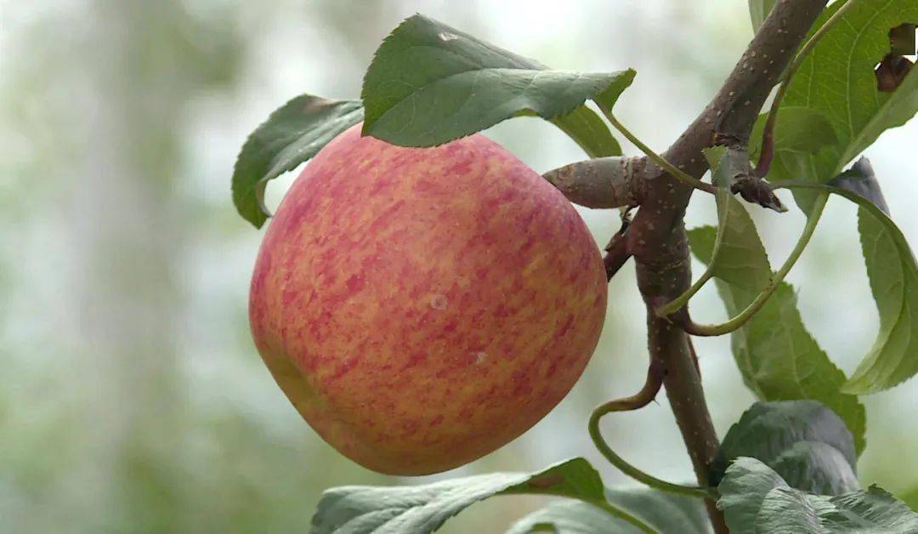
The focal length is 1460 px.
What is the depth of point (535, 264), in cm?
32.8
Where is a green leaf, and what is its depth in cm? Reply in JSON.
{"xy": [473, 88], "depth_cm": 29.6}
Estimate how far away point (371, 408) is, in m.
0.327
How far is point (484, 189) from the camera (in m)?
0.330
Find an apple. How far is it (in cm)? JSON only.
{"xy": [425, 300], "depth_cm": 32.0}
